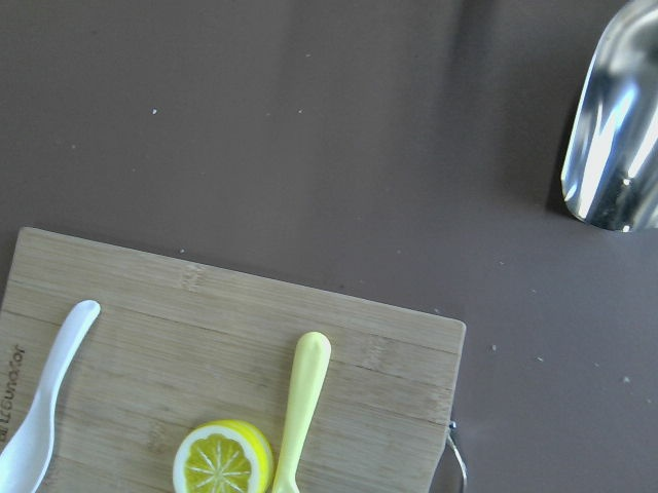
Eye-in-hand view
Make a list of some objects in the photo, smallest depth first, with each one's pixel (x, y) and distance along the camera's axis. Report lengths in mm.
1. shiny metal scoop: [610, 171]; 292 mm
2. yellow lemon half: [229, 456]; 294 mm
3. yellow utensil: [313, 351]; 303 mm
4. white spoon: [25, 460]; 322 mm
5. wooden cutting board: [175, 346]; 328 mm

